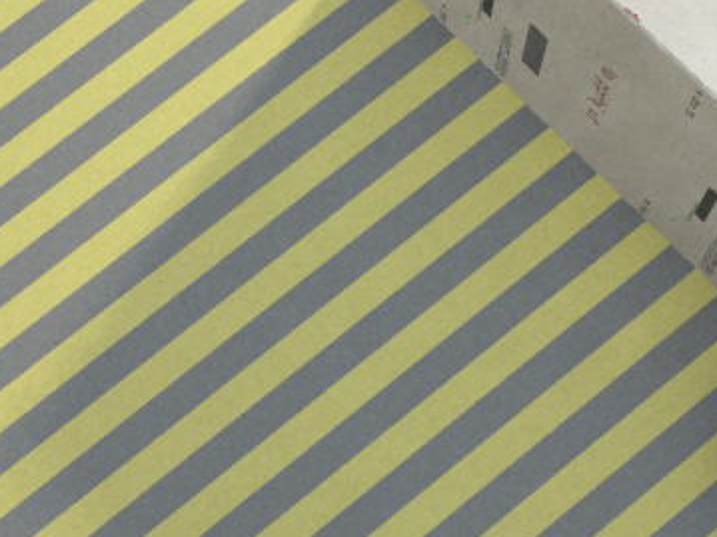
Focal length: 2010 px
Could you estimate how far the point at column 634, row 150 is from the camera? Tell me briefly. -> 20.8 inches from the camera.
Depth reading at the point at column 338, row 426? Tell me briefly. -> About 21.3 inches from the camera.
distance from camera to the point at column 624, row 442? Answer in a sentence. -> The camera is 21.3 inches from the point at column 624, row 442.
How far back from the lens is the point at column 312, row 376? Answer in a sentence. -> The depth is 21.4 inches.
How far is the point at column 656, row 82 from me, looking through this camera? Tell me briefly. -> 19.2 inches or so.
I'd like the distance from the camera to the point at column 658, row 48. Tell me briefly. -> 18.6 inches.
Find the distance between the point at column 594, row 56 and the camera. Tell me briefly. -> About 19.9 inches.
